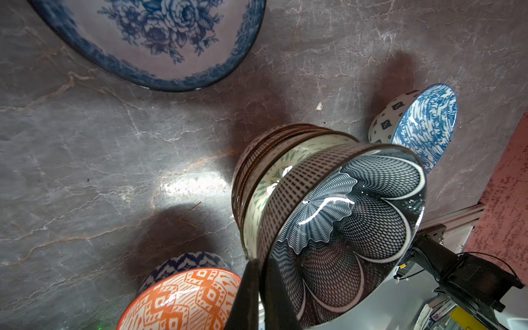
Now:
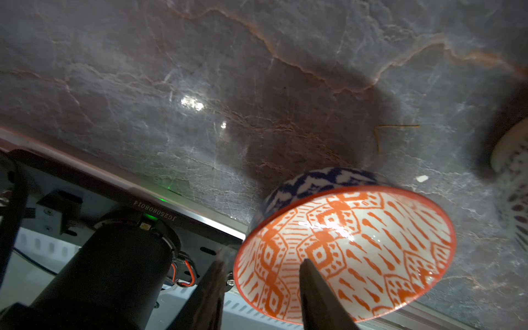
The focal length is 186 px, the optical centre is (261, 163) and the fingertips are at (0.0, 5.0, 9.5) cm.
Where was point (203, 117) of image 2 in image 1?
[74, 287]
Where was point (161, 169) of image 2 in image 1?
[74, 328]
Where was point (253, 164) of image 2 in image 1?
[130, 282]
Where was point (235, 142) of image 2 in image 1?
[107, 281]
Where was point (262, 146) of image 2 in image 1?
[125, 271]
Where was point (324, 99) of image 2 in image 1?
[136, 231]
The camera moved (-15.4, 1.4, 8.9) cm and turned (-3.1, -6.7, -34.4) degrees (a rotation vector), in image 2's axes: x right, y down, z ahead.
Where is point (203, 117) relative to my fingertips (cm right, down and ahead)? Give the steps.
Same point in image 1: (74, 287)
Lens distortion: small
Without the rotation = (74, 287) rotated by (3.1, 6.7, 34.4) degrees = (87, 157)
Parallax in x = 87 − 203 = -116 px
Pixels from centre = 87 − 261 = -174 px
Depth = (focal length × move right − pixels from centre × move ahead) ÷ parallax = (186 × (-15.4) − (-174) × 8.9) ÷ (-116) = (-2864.4 − (-1548.6)) ÷ (-116) = -1315.8 ÷ (-116) = 11.3 cm
Right of the camera ≈ -3.5 cm
Down from the camera ≈ -2.6 cm
From the fingertips = (right, down, depth) − fingertips = (-3.5, -2.6, 11.3) − (0.0, 5.0, 9.5) = (-3.5, -7.6, 1.8) cm
If I closed now, would that point be between the fingertips? no
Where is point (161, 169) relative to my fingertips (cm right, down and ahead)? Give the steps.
Same point in image 1: (74, 328)
Lens distortion: small
Without the rotation = (74, 328) rotated by (3.1, 6.7, 34.4) degrees = (70, 186)
Parallax in x = 70 − 161 = -91 px
Pixels from centre = 70 − 261 = -191 px
Depth = (focal length × move right − pixels from centre × move ahead) ÷ parallax = (186 × (-15.4) − (-191) × 8.9) ÷ (-91) = (-2864.4 − (-1699.9)) ÷ (-91) = -1164.5 ÷ (-91) = 12.8 cm
Right of the camera = (x − centre x) × depth ÷ focal length = (161 − 261) × 12.8 ÷ 186 = -6.9 cm
Down from the camera = (y − centre y) × depth ÷ focal length = (169 − 163) × 12.8 ÷ 186 = 0.4 cm
From the fingertips = (right, down, depth) − fingertips = (-6.9, 0.4, 12.8) − (0.0, 5.0, 9.5) = (-6.9, -4.6, 3.3) cm
If I closed now, would that point be between the fingertips? no
